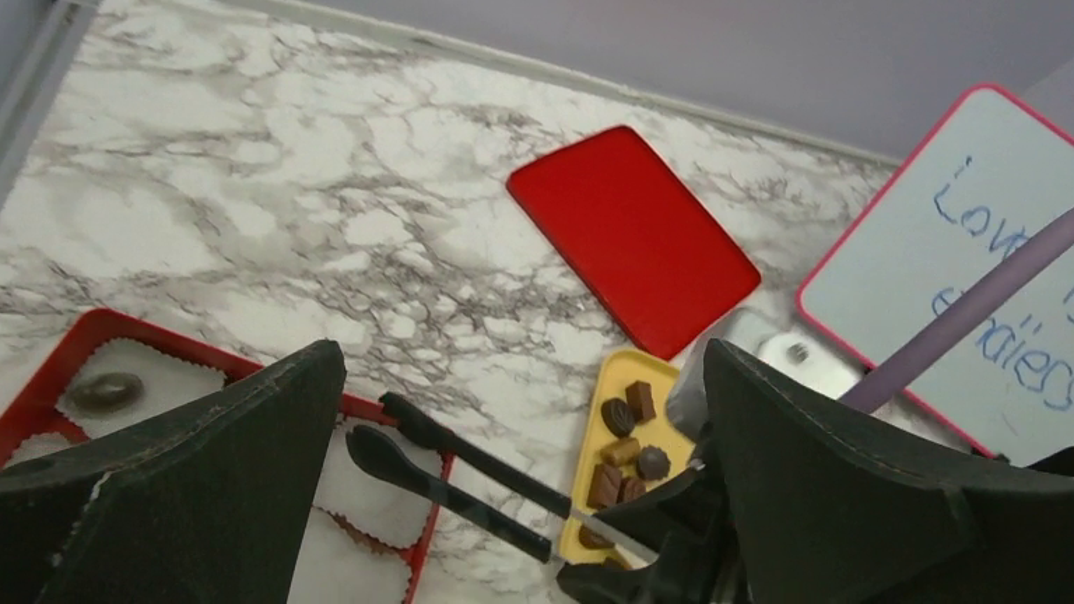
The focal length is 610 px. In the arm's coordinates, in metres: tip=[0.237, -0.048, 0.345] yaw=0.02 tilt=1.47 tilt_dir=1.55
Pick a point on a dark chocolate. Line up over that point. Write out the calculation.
Dark chocolate: at (638, 393)
Where the gripper would land: (359, 559)
Gap right in the picture ≈ 0.214 m
Gap up in the picture ≈ 0.143 m
Picture right, in the arm's axes = (cos(yaw), sin(yaw)) = (cos(0.02), sin(0.02)) = (1.000, 0.020)
Picture up, in the arm's axes = (-sin(yaw), cos(yaw)) = (-0.020, 1.000)
Move = gap right × picture right + gap up × picture up = 0.214 × (1.000, 0.020) + 0.143 × (-0.020, 1.000) = (0.211, 0.147) m
New position = tip + move = (0.237, -0.048) + (0.211, 0.147) = (0.448, 0.099) m
Length of the move = √(0.211² + 0.147²) = 0.257 m
Lined up already (within 0.02 m)? 0.257 ≥ 0.02, so no
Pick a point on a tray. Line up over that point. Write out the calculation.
Tray: at (32, 418)
Where the gripper would land: (359, 559)
Gap right in the picture ≈ -0.202 m
Gap up in the picture ≈ 0.063 m
Picture right, in the arm's axes = (cos(yaw), sin(yaw)) = (cos(0.02), sin(0.02)) = (1.000, 0.020)
Picture up, in the arm's axes = (-sin(yaw), cos(yaw)) = (-0.020, 1.000)
Move = gap right × picture right + gap up × picture up = -0.202 × (1.000, 0.020) + 0.063 × (-0.020, 1.000) = (-0.203, 0.059) m
New position = tip + move = (0.237, -0.048) + (-0.203, 0.059) = (0.034, 0.011) m
Length of the move = √((-0.203)² + 0.059²) = 0.211 m
Lined up already (within 0.02 m)? 0.211 ≥ 0.02, so no
